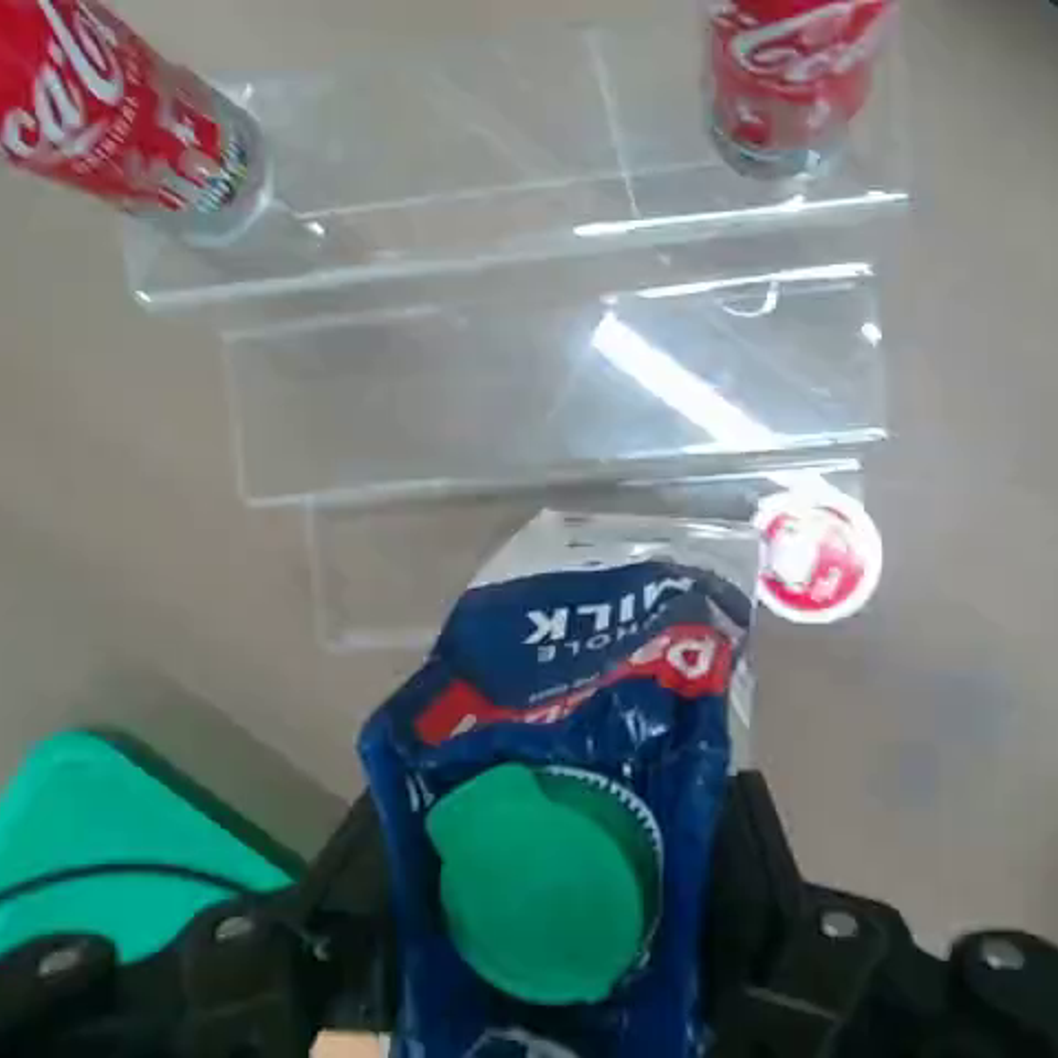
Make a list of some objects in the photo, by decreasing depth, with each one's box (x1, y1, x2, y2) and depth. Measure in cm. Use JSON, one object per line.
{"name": "clear acrylic shelf", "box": [306, 454, 862, 655], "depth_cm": 47.7}
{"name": "clear acrylic shelf", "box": [225, 262, 886, 505], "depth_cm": 44.5}
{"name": "red and white lid", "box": [754, 492, 884, 624], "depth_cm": 34.4}
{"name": "clear acrylic shelf", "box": [126, 13, 906, 324], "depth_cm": 30.3}
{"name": "red coca-cola can", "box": [708, 0, 890, 179], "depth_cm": 21.3}

